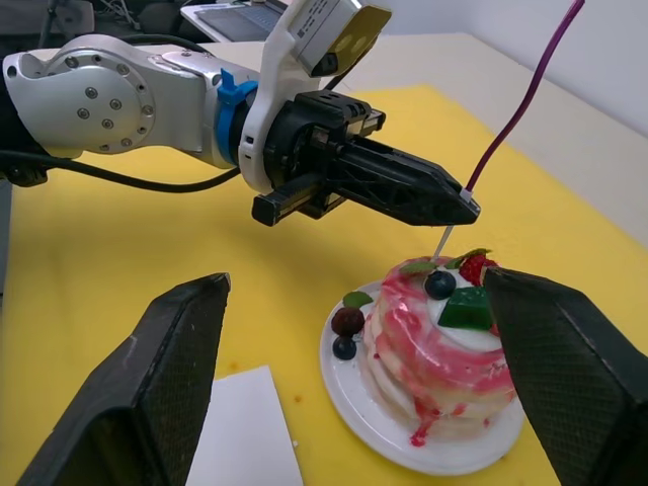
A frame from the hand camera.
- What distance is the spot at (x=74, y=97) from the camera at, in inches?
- Estimated at 8.2 in.
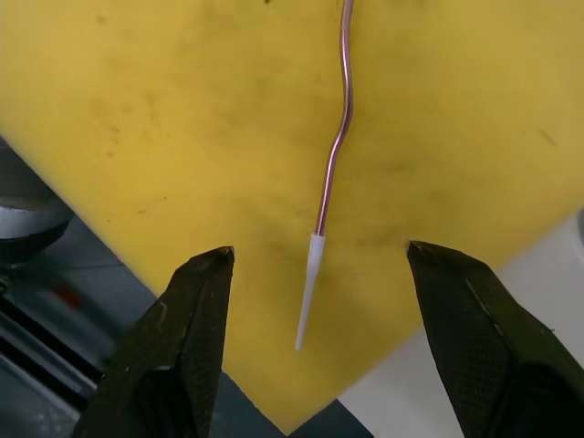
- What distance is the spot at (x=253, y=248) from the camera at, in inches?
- Estimated at 5.0 in.
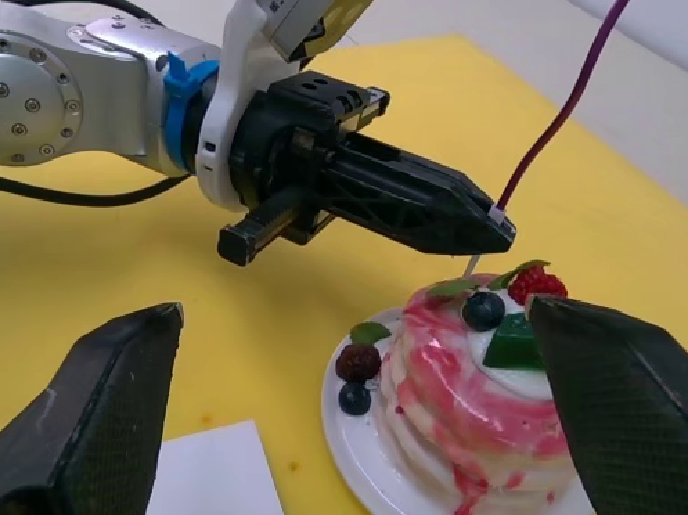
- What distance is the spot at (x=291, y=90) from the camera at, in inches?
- Estimated at 8.4 in.
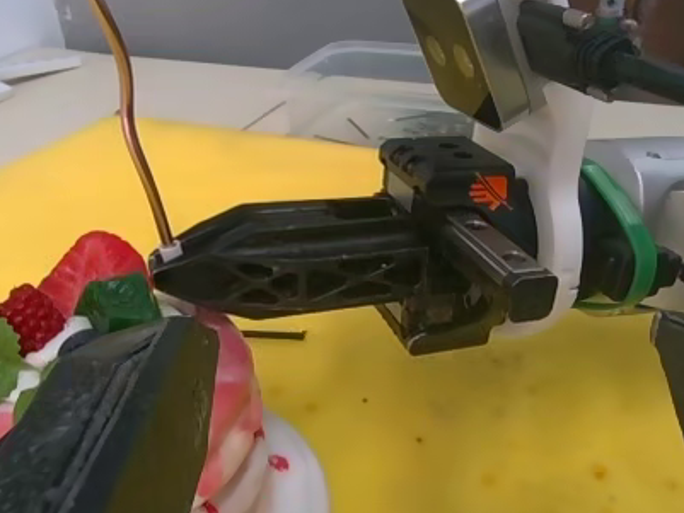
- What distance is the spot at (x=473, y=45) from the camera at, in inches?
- Estimated at 6.2 in.
